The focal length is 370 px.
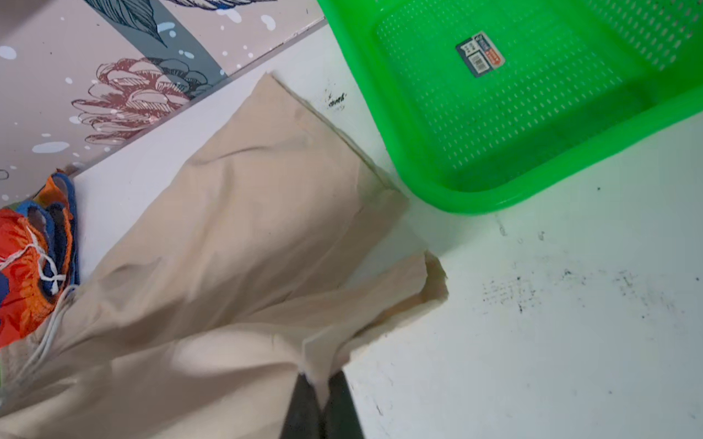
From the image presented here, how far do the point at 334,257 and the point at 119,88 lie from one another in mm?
486

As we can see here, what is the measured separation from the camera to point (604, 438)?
0.30 meters

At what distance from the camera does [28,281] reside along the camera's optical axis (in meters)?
0.55

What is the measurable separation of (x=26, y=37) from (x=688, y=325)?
80.5 centimetres

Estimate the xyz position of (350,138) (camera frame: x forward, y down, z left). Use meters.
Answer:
(0.456, -0.096, 0.003)

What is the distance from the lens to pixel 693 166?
323 mm

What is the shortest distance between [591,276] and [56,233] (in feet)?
2.38

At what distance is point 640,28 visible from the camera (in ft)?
1.10

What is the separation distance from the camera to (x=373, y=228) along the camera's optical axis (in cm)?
40.8

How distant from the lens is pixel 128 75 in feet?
1.88

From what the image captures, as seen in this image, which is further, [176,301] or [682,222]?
[176,301]

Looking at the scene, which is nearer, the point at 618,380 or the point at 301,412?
the point at 301,412

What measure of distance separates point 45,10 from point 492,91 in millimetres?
600

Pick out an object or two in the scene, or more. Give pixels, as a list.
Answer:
- hem (372, 325)

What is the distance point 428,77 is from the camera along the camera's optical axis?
0.43 m

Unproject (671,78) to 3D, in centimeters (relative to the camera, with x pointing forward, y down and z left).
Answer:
(32.5, -11.3, -26.8)

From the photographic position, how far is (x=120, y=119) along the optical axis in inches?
25.16

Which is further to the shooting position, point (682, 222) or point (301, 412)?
point (682, 222)
